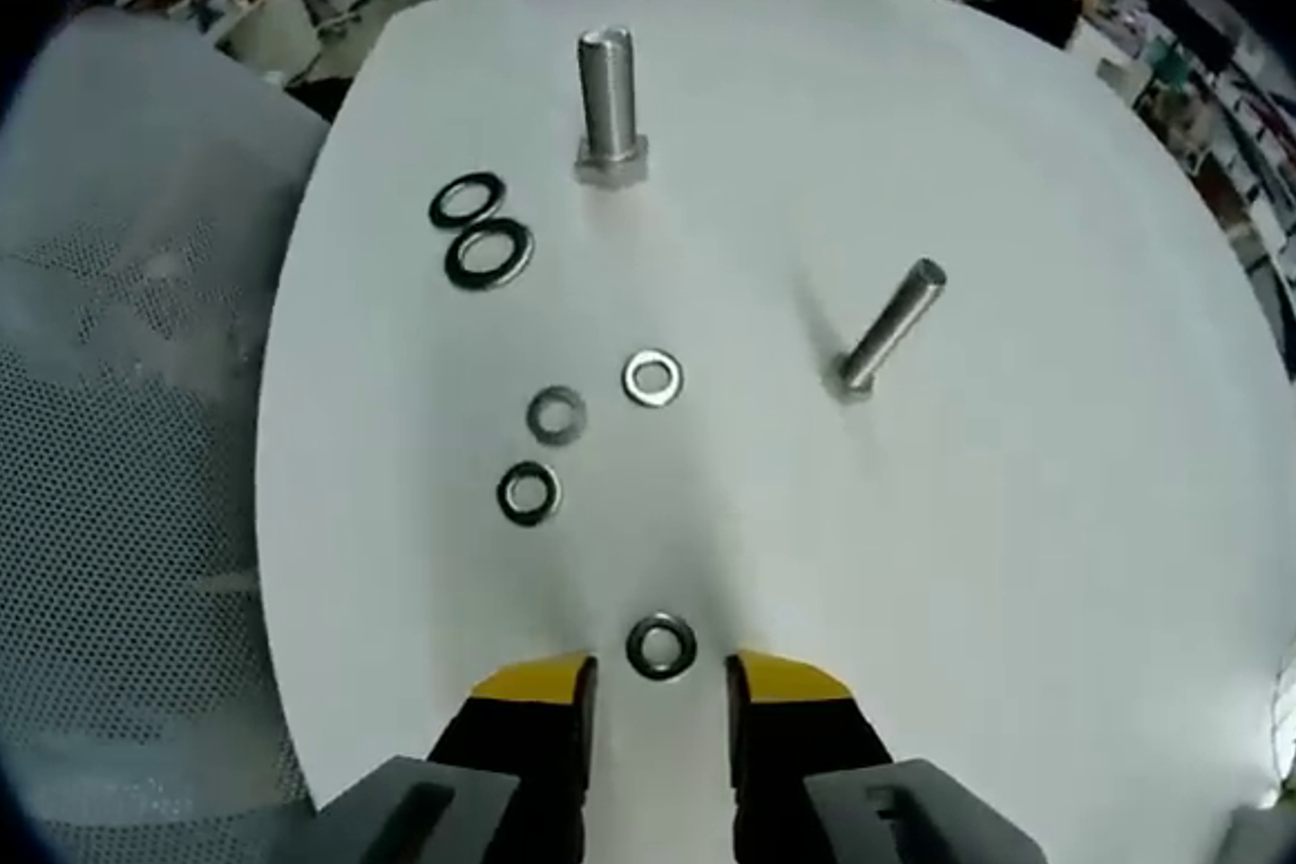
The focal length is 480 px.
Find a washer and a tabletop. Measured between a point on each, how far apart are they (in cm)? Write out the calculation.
Washer: at (660, 646), depth ≈ 12.3 cm
Tabletop: at (1011, 583), depth ≈ 12.2 cm
Offset in the image plane ≈ 12.2 cm
Depth offset = 12.3 - 12.2 = 0.1 cm
Straight-line distance = √(offset in the image plane² + depth offset²) = √(12.2² + 0.1²) = 12.2 cm
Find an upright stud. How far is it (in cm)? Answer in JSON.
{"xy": [608, 110], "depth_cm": 14.0}
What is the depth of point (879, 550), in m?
0.13
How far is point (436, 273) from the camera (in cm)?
16.3
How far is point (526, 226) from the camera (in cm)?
16.7
